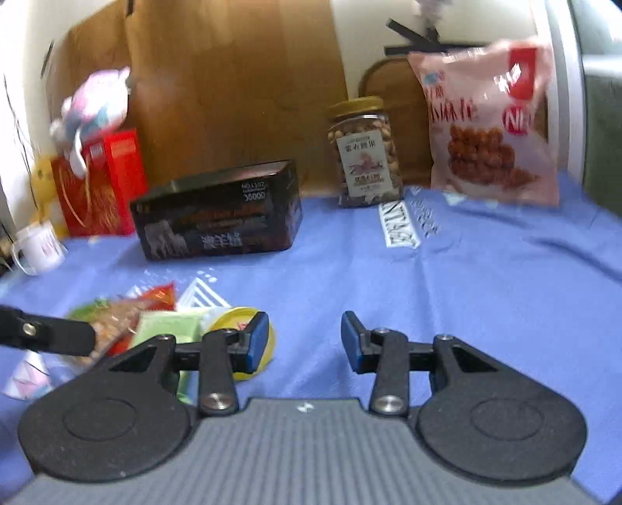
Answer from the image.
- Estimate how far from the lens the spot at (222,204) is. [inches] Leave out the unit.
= 11.9
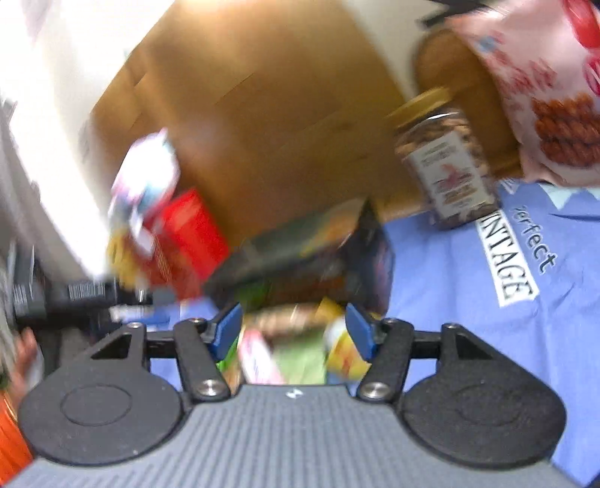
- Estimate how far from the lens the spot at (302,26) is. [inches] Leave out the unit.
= 12.8
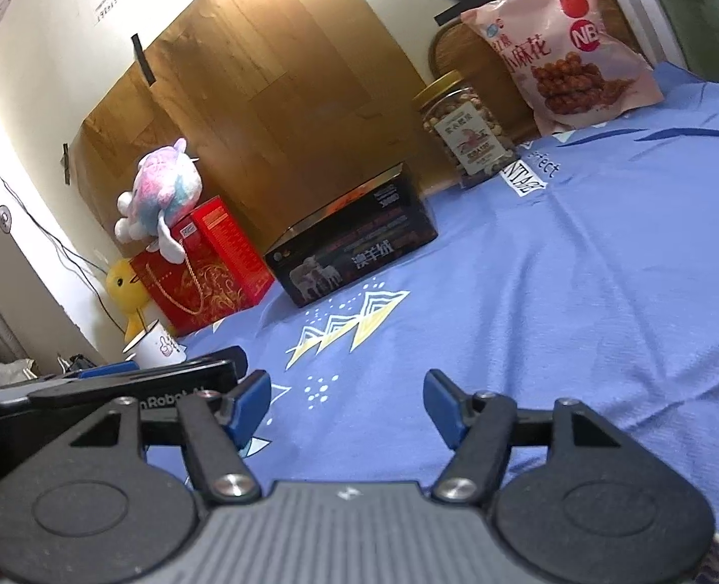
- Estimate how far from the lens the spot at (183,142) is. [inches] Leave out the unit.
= 23.2
